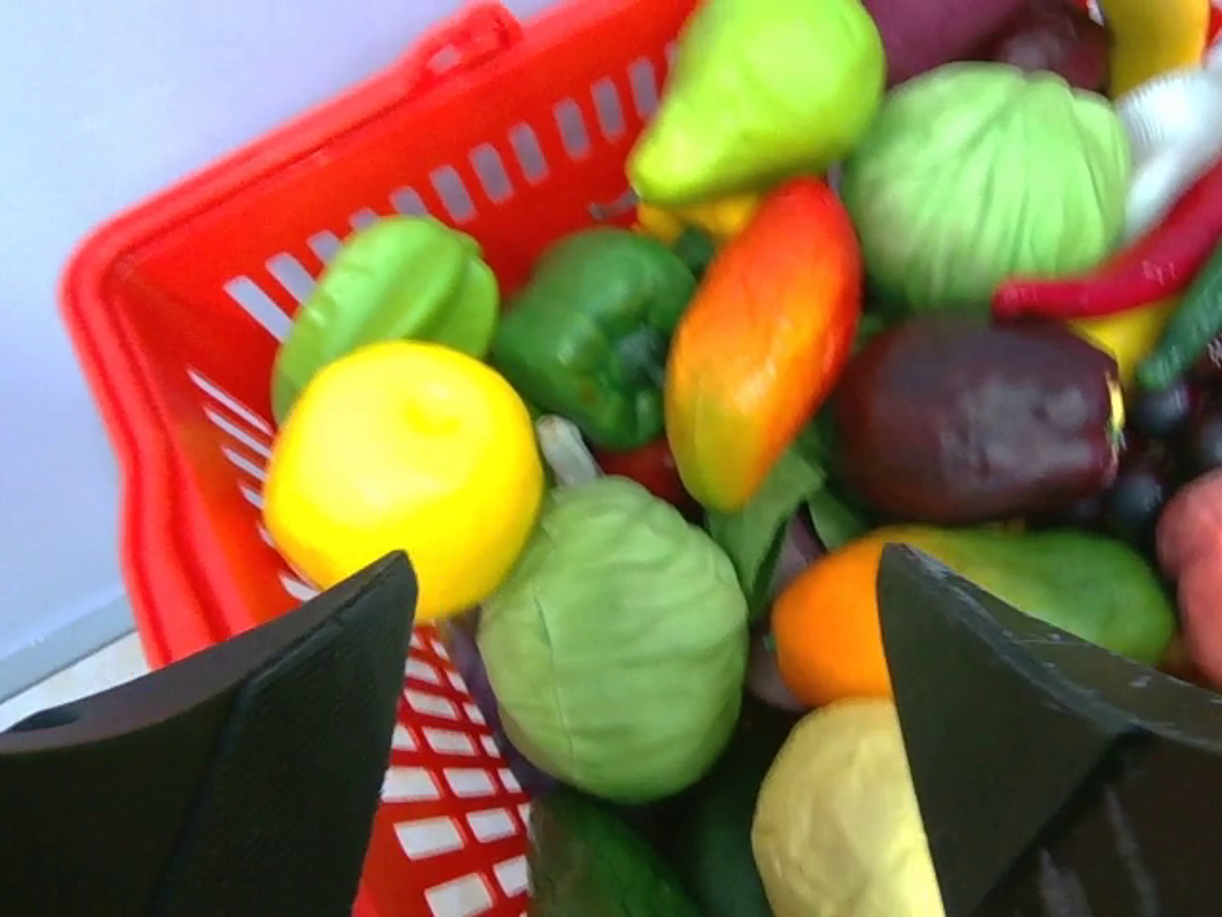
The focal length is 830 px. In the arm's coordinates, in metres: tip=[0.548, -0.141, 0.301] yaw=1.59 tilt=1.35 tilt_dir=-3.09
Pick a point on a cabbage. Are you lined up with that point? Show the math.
Cabbage: at (617, 616)
Spot straight below the gripper: (688, 673)
Offset right in the image ≈ -0.020 m
Offset up in the image ≈ 0.014 m
Image right, in the arm's axes = (cos(yaw), sin(yaw)) = (cos(1.59), sin(1.59)) = (-0.019, 1.000)
Image up, in the arm's axes = (-sin(yaw), cos(yaw)) = (-1.000, -0.019)
Move = offset right × image right + offset up × image up = -0.020 × (-0.019, 1.000) + 0.014 × (-1.000, -0.019) = (-0.014, -0.020) m
New position = tip + move = (0.548, -0.141) + (-0.014, -0.020) = (0.534, -0.161) m
Length of the move = √((-0.014)² + (-0.020)²) = 0.024 m
Lined up (within 0.02 m)? 0.024 ≥ 0.02, so no
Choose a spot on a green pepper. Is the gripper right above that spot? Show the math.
Green pepper: at (600, 300)
Spot straight below the gripper: (688, 673)
Offset right in the image ≈ -0.027 m
Offset up in the image ≈ 0.118 m
Image right, in the arm's axes = (cos(yaw), sin(yaw)) = (cos(1.59), sin(1.59)) = (-0.019, 1.000)
Image up, in the arm's axes = (-sin(yaw), cos(yaw)) = (-1.000, -0.019)
Move = offset right × image right + offset up × image up = -0.027 × (-0.019, 1.000) + 0.118 × (-1.000, -0.019) = (-0.117, -0.029) m
New position = tip + move = (0.548, -0.141) + (-0.117, -0.029) = (0.431, -0.170) m
Length of the move = √((-0.117)² + (-0.029)²) = 0.121 m
Lined up (within 0.02 m)? 0.121 ≥ 0.02, so no
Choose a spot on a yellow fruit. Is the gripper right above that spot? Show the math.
Yellow fruit: at (403, 472)
Spot straight below the gripper: (688, 673)
Offset right in the image ≈ -0.070 m
Offset up in the image ≈ 0.042 m
Image right, in the arm's axes = (cos(yaw), sin(yaw)) = (cos(1.59), sin(1.59)) = (-0.019, 1.000)
Image up, in the arm's axes = (-sin(yaw), cos(yaw)) = (-1.000, -0.019)
Move = offset right × image right + offset up × image up = -0.070 × (-0.019, 1.000) + 0.042 × (-1.000, -0.019) = (-0.041, -0.071) m
New position = tip + move = (0.548, -0.141) + (-0.041, -0.071) = (0.507, -0.212) m
Length of the move = √((-0.041)² + (-0.071)²) = 0.082 m
Lined up (within 0.02 m)? 0.082 ≥ 0.02, so no
